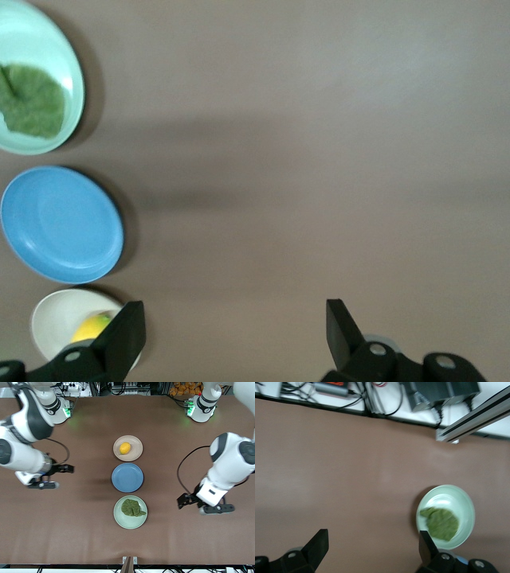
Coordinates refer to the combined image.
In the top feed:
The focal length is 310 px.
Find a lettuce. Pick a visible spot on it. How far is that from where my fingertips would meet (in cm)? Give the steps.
Where the fingertips would meet: at (236, 304), depth ≈ 16.4 cm
Lettuce: at (31, 103), depth ≈ 43.2 cm
Ahead = object depth - fingertip depth = 43.2 - 16.4 = 26.8 cm
Right of the fingertips ≈ -30.9 cm
Down from the fingertips ≈ -18.5 cm
Straight-line distance = √(ahead² + right² + down²) = √(26.8² + (-30.9)² + (-18.5)²) = 44.9 cm
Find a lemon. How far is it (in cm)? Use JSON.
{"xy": [92, 326], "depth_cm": 51.2}
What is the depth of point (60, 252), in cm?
50.9
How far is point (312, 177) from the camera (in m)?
0.441
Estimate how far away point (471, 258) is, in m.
0.456
